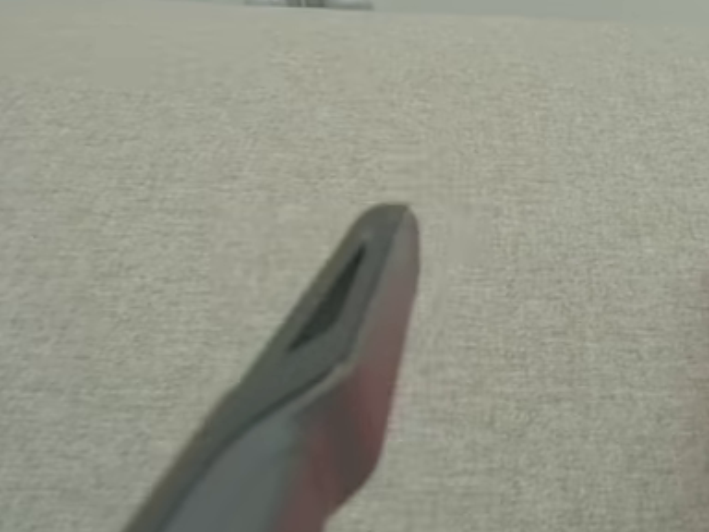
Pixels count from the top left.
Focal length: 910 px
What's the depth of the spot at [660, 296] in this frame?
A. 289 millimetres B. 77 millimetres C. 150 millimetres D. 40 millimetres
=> A. 289 millimetres
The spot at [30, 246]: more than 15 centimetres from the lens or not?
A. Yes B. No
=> A. Yes
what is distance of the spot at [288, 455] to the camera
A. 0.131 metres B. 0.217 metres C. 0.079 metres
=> C. 0.079 metres
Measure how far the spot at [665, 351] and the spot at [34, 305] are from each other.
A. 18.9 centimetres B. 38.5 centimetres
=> A. 18.9 centimetres
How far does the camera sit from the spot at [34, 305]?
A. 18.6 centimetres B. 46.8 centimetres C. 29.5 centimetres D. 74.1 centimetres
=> C. 29.5 centimetres
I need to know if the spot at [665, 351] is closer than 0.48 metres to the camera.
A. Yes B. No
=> A. Yes
